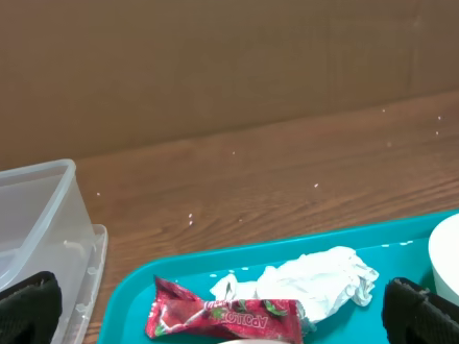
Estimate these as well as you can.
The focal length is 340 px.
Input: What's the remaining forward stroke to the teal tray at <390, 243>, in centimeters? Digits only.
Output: 18.8
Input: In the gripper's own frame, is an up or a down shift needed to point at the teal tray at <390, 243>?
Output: down
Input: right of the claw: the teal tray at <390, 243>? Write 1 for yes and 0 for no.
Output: 1
